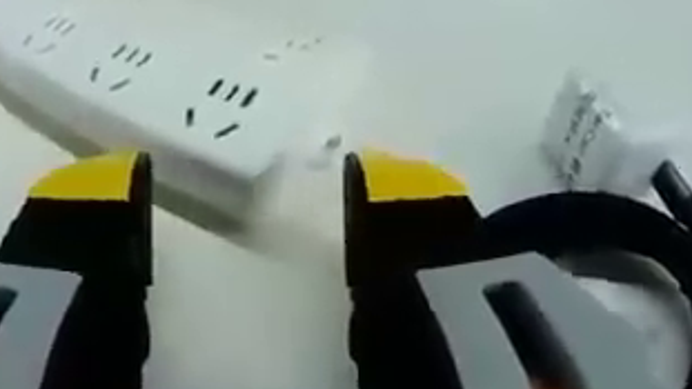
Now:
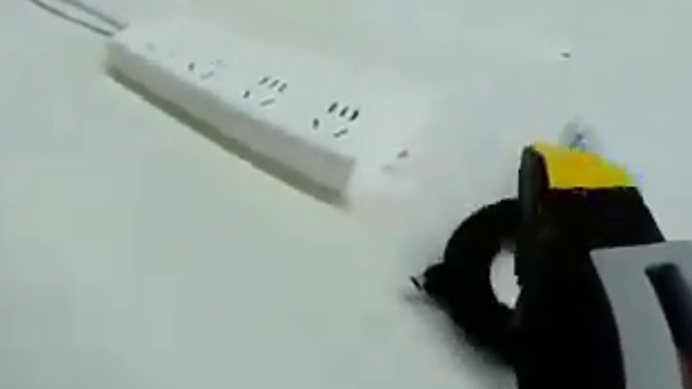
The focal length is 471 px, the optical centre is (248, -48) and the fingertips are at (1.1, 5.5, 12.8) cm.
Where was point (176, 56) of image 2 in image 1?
[16, 28]
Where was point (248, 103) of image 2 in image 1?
[94, 87]
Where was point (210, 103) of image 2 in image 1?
[42, 87]
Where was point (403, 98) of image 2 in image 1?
[325, 58]
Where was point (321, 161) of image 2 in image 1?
[200, 175]
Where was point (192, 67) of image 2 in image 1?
[29, 40]
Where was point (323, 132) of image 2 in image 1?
[202, 129]
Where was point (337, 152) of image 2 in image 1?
[224, 160]
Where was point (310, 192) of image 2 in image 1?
[192, 219]
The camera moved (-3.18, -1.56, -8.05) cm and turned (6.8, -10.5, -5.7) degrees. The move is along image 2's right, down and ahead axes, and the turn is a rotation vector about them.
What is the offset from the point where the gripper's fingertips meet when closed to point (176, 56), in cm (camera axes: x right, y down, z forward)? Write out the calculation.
In image 1: (16, 28)
Lens distortion: too large to triangulate
Depth by eye ≈ 29.0 cm
Right of the camera ≈ -4.5 cm
Down from the camera ≈ 6.6 cm
From the fingertips = (right, down, depth) - fingertips = (-4.5, 6.6, 29.0) - (1.1, 5.5, 12.8) = (-5.6, 1.1, 16.2) cm
Between the fingers? no
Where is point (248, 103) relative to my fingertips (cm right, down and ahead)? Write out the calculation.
In image 1: (94, 87)
Lens distortion: too large to triangulate
Depth by eye ≈ 23.9 cm
Right of the camera ≈ 0.0 cm
Down from the camera ≈ 7.9 cm
From the fingertips = (right, down, depth) - fingertips = (0.0, 7.9, 23.9) - (1.1, 5.5, 12.8) = (-1.1, 2.4, 11.1) cm
Between the fingers? no
